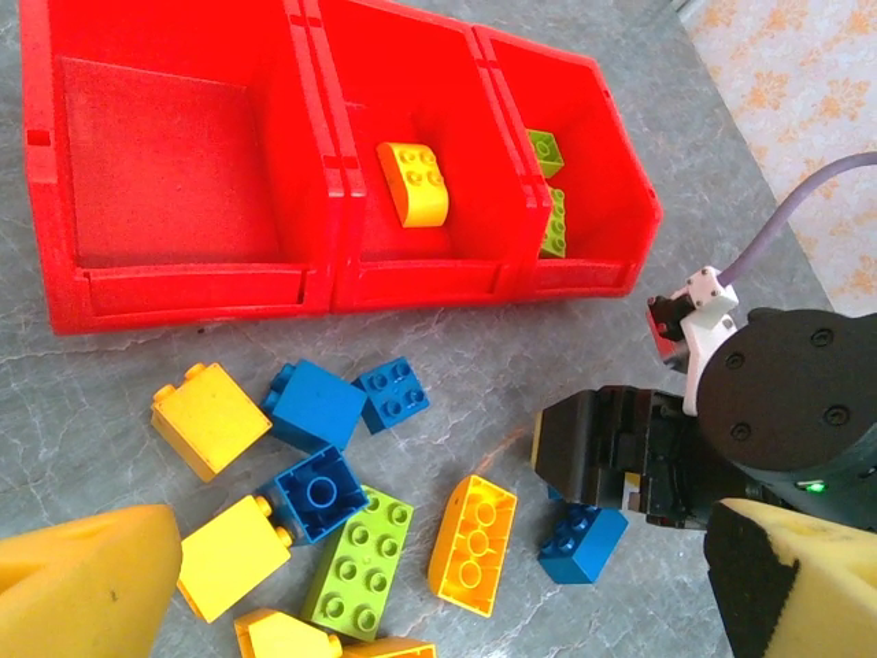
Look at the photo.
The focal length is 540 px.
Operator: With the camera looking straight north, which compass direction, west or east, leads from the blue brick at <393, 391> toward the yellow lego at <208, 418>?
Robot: west
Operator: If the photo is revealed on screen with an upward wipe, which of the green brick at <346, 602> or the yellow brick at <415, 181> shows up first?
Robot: the green brick
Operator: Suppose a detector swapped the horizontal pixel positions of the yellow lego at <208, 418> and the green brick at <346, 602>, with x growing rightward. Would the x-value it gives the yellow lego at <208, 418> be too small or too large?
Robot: too large
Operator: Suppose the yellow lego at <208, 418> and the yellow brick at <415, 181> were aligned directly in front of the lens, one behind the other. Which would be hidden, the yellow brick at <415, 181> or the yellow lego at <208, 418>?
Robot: the yellow brick
